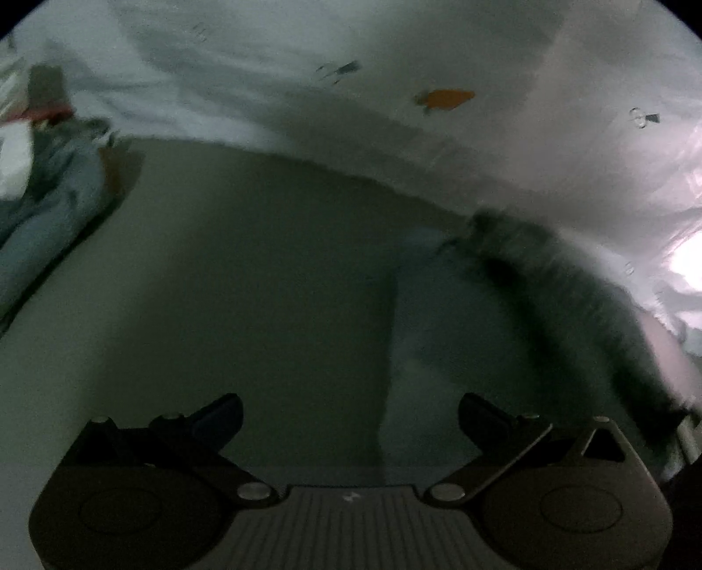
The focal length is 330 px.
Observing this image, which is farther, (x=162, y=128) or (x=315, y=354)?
(x=162, y=128)

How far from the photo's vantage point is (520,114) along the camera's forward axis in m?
0.320

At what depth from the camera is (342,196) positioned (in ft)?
1.236

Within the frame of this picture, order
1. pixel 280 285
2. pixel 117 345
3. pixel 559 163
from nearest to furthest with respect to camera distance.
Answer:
pixel 117 345 < pixel 280 285 < pixel 559 163

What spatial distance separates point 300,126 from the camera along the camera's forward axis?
0.399 metres

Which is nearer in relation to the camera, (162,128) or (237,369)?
(237,369)

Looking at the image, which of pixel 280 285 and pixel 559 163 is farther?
pixel 559 163

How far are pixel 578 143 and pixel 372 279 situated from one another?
0.336 metres

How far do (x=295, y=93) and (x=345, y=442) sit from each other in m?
0.414

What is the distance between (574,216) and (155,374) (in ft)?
1.771

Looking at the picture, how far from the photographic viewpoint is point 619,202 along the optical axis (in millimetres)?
352

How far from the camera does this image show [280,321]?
254mm

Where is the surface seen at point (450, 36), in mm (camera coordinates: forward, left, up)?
(270, -110, 320)

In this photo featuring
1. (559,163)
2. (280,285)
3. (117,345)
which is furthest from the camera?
(559,163)

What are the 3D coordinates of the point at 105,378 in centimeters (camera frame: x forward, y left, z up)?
(18.8, 18.3, -4.7)

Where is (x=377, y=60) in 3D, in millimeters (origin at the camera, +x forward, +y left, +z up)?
(314, -27, 305)

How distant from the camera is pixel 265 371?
8.94 inches

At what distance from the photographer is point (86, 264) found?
237mm

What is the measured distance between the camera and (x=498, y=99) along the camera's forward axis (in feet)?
1.033

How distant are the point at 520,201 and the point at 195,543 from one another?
1.622 ft

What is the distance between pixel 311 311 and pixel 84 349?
0.195 metres

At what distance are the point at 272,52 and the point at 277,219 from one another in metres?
0.242

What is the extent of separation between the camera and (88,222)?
10.48 inches
